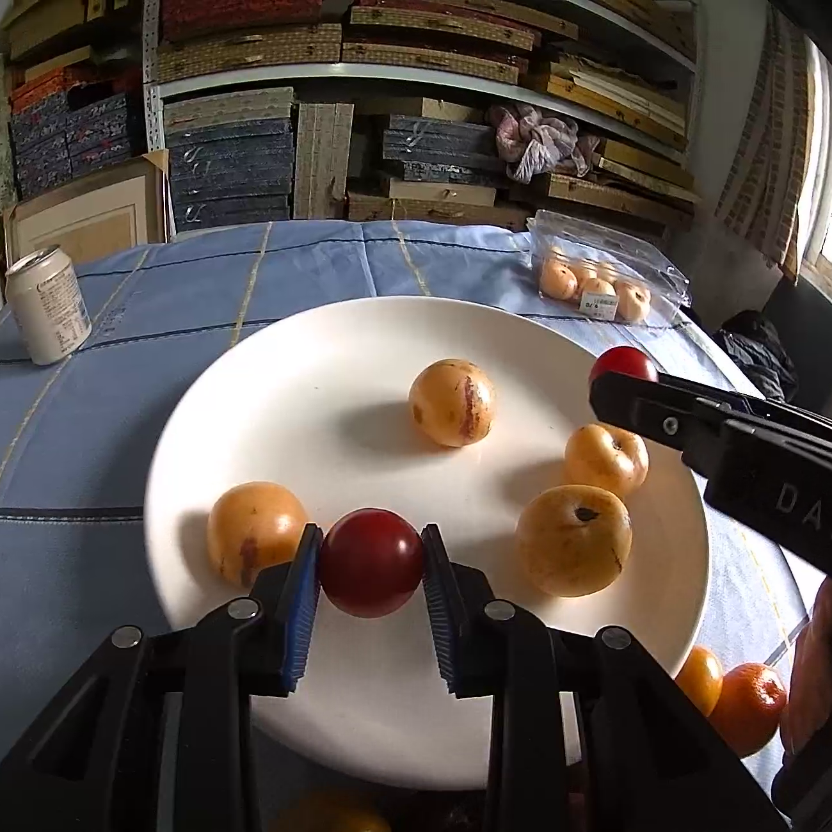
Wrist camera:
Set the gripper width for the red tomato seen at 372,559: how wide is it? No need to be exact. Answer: 3 centimeters.
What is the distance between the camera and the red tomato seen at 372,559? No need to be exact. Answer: 10 centimeters.
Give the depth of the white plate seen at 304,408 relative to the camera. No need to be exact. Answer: 21 centimeters.
